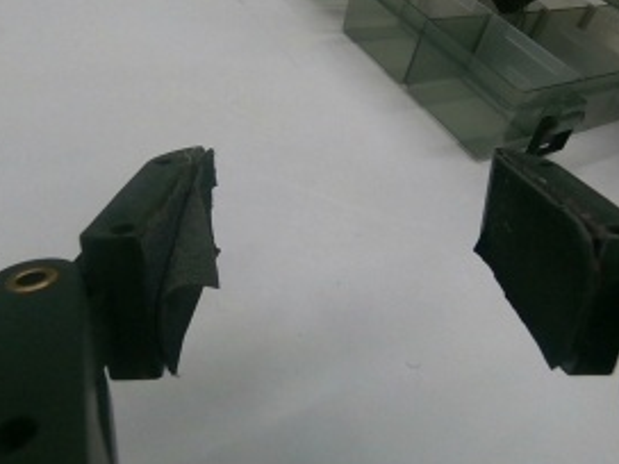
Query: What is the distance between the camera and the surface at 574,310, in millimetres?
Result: About 80mm.
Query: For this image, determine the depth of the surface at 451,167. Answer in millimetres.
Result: 232mm.
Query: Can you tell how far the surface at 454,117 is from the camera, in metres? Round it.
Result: Roughly 0.24m from the viewpoint.
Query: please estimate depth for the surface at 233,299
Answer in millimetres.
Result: Depth: 163mm.
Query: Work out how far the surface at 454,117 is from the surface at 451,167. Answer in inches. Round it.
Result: About 1in, straight-line.
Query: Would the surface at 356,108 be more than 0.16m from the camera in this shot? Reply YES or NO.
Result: YES
